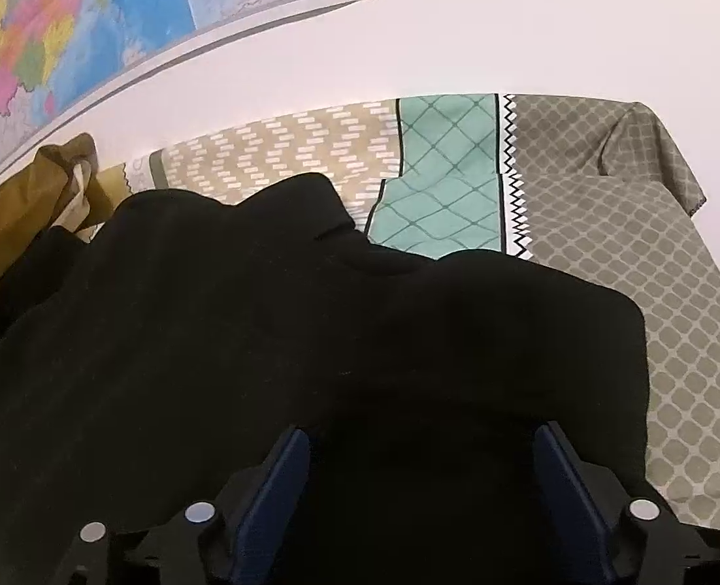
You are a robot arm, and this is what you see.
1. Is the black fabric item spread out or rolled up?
Spread out
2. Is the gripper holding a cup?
No
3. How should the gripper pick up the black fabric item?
Pinch an edge and lift gently
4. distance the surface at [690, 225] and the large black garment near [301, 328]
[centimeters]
About 23.3 centimeters
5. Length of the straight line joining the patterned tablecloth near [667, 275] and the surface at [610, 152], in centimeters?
About 16.0 centimeters
